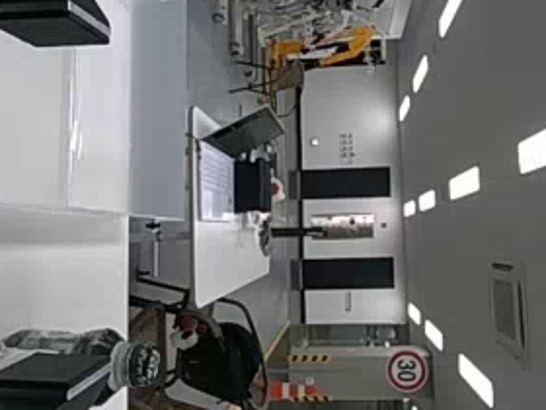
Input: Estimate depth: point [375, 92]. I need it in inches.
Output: It's 306.7 inches away.
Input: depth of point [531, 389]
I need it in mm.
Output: Point [531, 389] sits about 3190 millimeters away.
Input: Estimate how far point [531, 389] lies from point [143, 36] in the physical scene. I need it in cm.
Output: Estimated: 381.3 centimeters.
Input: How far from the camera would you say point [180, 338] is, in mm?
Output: 1742 millimeters, roughly.
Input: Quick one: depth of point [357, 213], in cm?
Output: Close to 786.4 centimeters.
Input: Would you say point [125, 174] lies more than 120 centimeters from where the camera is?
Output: no
